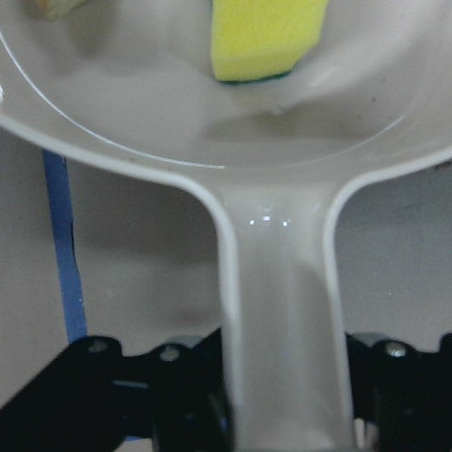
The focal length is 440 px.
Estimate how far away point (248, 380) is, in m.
0.112
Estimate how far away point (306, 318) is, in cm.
11.7
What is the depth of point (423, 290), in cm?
24.0
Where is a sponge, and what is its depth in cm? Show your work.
Pixel: (266, 39)
Endpoints: (210, 41), (317, 41)
Size in the image = 317 − 210 = 107 px
True size ≈ 4.4 cm
Depth = focal length × true size ÷ size in the image = 440 × 4.4 ÷ 107 = 18.1 cm
